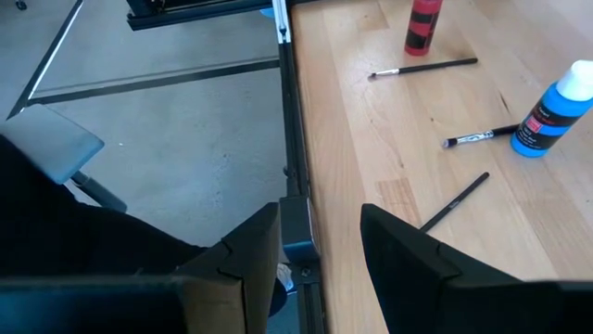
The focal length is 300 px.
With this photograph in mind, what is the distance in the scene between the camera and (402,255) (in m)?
0.07

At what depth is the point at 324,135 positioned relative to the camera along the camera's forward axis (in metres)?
0.36

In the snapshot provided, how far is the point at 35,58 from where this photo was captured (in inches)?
82.64

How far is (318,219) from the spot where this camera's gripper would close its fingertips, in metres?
0.20

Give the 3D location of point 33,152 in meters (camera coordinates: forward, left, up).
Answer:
(0.412, 0.361, 0.017)

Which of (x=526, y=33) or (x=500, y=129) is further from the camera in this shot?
(x=526, y=33)

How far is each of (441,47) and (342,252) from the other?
1.062 ft

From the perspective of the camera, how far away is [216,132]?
59.77 inches

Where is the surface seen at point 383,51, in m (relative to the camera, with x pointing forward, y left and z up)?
(0.428, -0.125, 0.162)

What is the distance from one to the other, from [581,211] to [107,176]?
5.423 feet

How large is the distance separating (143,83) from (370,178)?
6.076 feet

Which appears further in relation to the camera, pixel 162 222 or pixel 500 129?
pixel 162 222

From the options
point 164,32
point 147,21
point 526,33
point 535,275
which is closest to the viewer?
point 535,275

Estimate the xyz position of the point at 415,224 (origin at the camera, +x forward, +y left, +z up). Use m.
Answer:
(0.287, -0.115, -0.056)

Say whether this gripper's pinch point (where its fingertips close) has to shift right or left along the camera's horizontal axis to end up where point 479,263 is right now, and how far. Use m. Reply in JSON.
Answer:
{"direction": "right", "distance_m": 0.030}

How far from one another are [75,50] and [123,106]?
823 millimetres

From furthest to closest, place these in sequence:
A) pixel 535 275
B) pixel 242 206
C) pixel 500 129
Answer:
pixel 242 206 → pixel 500 129 → pixel 535 275

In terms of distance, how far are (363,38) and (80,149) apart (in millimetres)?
433

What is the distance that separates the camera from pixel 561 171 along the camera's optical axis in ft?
0.98

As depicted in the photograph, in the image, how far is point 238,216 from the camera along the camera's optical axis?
4.090ft

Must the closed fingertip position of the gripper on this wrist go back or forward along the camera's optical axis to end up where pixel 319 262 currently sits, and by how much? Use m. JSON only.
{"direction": "forward", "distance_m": 0.163}

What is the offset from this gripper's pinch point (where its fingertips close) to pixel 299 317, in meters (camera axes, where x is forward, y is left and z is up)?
(0.146, 0.007, -0.111)

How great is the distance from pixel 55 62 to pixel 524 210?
267.3 centimetres

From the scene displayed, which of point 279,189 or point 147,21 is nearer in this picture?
point 147,21

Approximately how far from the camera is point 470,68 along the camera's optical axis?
38.9 cm

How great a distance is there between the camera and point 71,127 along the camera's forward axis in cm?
43.6

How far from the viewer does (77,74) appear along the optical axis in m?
1.93
